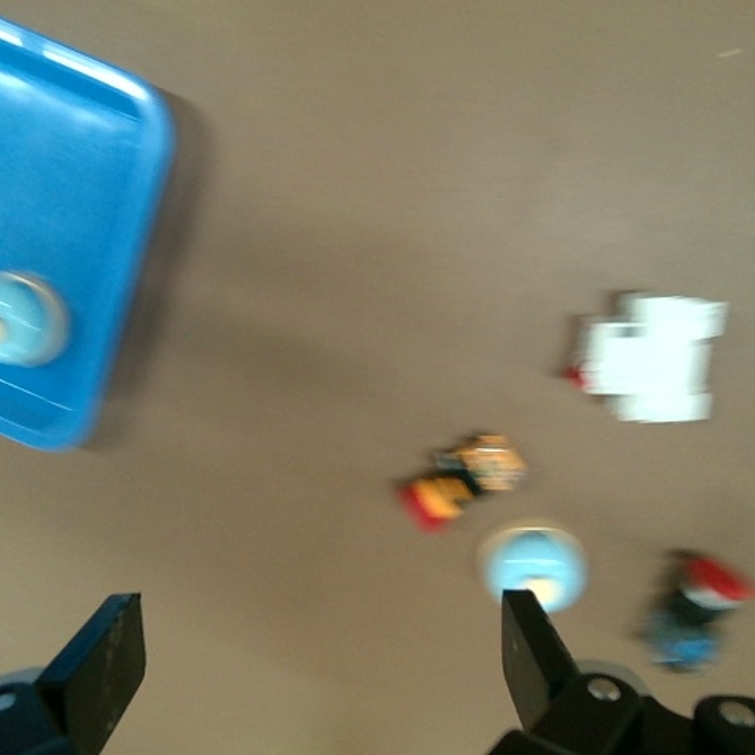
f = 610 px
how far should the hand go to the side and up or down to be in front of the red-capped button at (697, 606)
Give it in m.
0.238 meters right, 0.119 meters down
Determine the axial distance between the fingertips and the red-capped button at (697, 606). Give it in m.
roughly 0.226 meters
